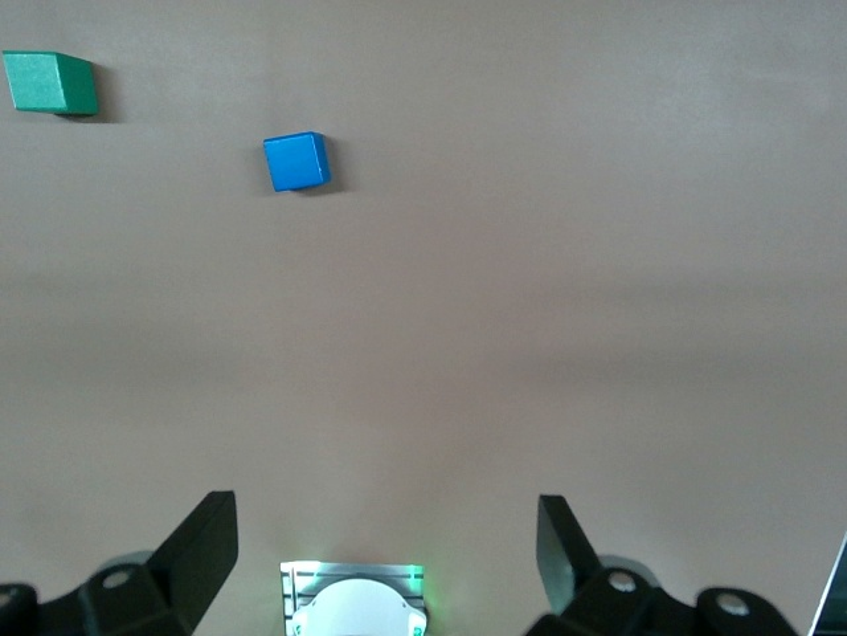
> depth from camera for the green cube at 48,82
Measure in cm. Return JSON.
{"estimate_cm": 46.6}
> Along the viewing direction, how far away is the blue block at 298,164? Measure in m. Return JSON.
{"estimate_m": 0.493}
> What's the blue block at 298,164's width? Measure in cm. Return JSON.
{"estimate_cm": 5.6}
